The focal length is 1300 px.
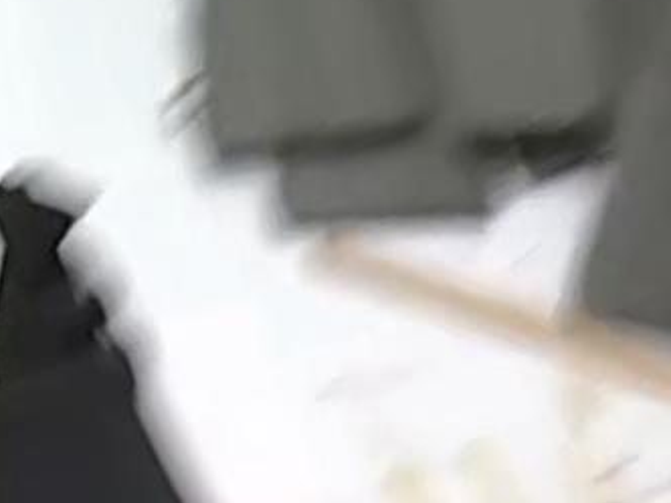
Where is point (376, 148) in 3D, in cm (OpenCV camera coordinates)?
(2.0, -5.1, 64.1)

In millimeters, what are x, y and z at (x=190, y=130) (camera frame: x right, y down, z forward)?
(-72, -60, 650)

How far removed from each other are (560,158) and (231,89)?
0.546 ft

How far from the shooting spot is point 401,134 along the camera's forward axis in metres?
0.644

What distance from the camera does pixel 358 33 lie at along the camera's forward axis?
669 millimetres

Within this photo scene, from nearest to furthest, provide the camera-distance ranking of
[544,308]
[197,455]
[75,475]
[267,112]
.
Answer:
[75,475]
[197,455]
[544,308]
[267,112]

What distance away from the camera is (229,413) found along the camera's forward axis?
0.542 metres

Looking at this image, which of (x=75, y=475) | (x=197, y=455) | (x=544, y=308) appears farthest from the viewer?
(x=544, y=308)

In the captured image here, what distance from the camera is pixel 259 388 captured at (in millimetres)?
553

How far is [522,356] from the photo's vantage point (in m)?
0.571

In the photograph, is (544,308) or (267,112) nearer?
(544,308)

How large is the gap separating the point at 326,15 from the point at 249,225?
0.132m

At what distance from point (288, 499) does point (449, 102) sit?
232 mm

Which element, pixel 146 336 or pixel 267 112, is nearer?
pixel 146 336

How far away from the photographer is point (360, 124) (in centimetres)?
64.5

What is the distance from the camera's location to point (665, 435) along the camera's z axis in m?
0.546

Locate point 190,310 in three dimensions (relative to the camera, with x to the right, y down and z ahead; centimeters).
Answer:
(-6.4, 2.6, 57.8)

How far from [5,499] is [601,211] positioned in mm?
295

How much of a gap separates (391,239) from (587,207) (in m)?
0.093

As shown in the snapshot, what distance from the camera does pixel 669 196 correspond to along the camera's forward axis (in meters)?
0.600

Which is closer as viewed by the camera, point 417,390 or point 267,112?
point 417,390

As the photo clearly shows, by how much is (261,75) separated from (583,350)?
214mm

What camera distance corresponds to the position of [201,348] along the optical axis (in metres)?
0.561
